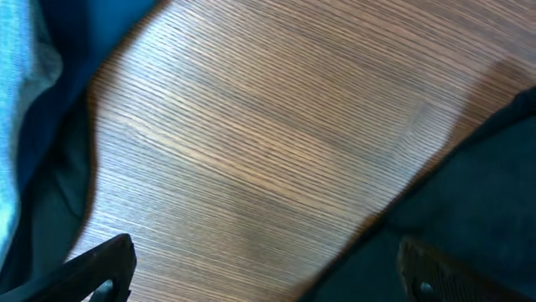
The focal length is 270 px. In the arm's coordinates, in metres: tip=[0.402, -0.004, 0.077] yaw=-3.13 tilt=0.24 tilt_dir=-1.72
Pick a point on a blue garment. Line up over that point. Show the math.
Blue garment: at (50, 109)
Where the gripper would land: (262, 174)
Error right in the picture ≈ -0.116 m
Error up in the picture ≈ 0.043 m
Picture right, in the arm's axes = (cos(yaw), sin(yaw)) = (cos(-3.13), sin(-3.13)) = (-1.000, -0.012)
Picture up, in the arm's axes = (-sin(yaw), cos(yaw)) = (0.012, -1.000)
Move = error right · picture right + error up · picture up = -0.116 · (-1.000, -0.012) + 0.043 · (0.012, -1.000) = (0.117, -0.042) m
Goal = tip + move = (0.402, -0.004) + (0.117, -0.042) = (0.519, -0.046) m
Distance to move = √(0.117² + (-0.042)²) = 0.124 m
Lined up already (within 0.02 m)? 0.124 ≥ 0.02, so no
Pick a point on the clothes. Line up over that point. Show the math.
Clothes: at (485, 193)
Where the gripper would land: (262, 174)
Error right in the picture ≈ 0.159 m
Error up in the picture ≈ -0.015 m
Picture right, in the arm's axes = (cos(yaw), sin(yaw)) = (cos(-3.13), sin(-3.13)) = (-1.000, -0.012)
Picture up, in the arm's axes = (-sin(yaw), cos(yaw)) = (0.012, -1.000)
Move = error right · picture right + error up · picture up = 0.159 · (-1.000, -0.012) + (-0.015) · (0.012, -1.000) = (-0.159, 0.013) m
Goal = tip + move = (0.402, -0.004) + (-0.159, 0.013) = (0.243, 0.009) m
Distance to move = √((-0.159)² + 0.013²) = 0.160 m
Lined up already (within 0.02 m)? 0.160 ≥ 0.02, so no
